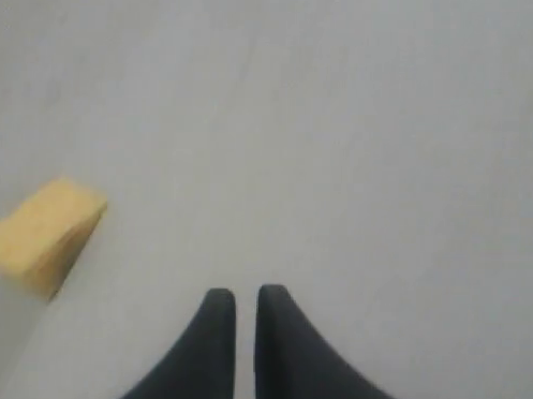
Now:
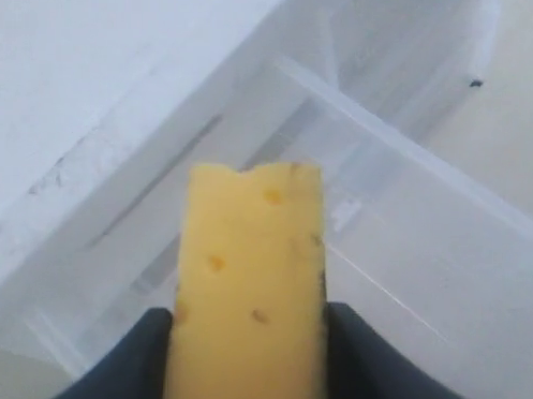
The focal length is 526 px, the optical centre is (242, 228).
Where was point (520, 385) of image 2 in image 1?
[185, 27]
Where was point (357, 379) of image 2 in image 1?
on the gripper
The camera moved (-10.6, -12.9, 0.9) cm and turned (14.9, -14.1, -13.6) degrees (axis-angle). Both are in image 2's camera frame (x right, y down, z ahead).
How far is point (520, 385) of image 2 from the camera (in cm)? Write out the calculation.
Match in image 1: (185, 27)
Lens distortion: small
With the camera's turn undone = (185, 27) rotated by (-14.9, 14.1, 13.6) degrees = (345, 178)
Disparity in y = 178 - 385 = -207 px
Pixels from centre = 178 - 228 = -50 px
Depth = (focal length · move down - pixels from centre · move ahead) / disparity = (526 · (-12.9) - (-50) · 0.9) / (-207) = (-6785.4 - (-45)) / (-207) = -6740.4 / (-207) = 32.6 cm
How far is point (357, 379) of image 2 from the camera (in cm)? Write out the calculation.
Match in image 1: it moves with the camera, so can't triangulate
Depth by eye ≈ 9.4 cm
